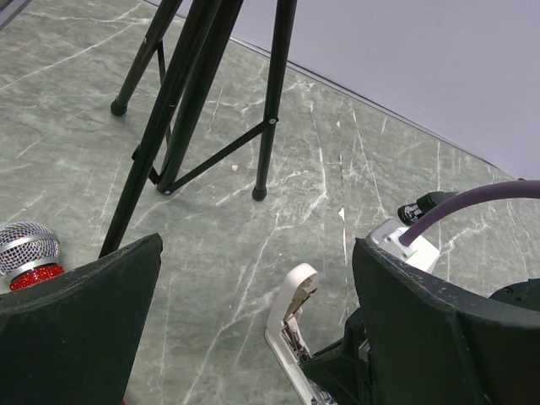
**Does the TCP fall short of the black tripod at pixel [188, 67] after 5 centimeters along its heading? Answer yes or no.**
yes

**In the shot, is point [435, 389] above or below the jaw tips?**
below

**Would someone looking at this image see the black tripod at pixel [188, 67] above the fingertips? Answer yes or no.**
yes

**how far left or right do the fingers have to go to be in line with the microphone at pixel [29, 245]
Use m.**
left by 0.192 meters

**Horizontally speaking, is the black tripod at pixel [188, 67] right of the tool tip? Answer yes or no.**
no

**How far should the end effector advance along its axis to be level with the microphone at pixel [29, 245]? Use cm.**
6.1 centimeters

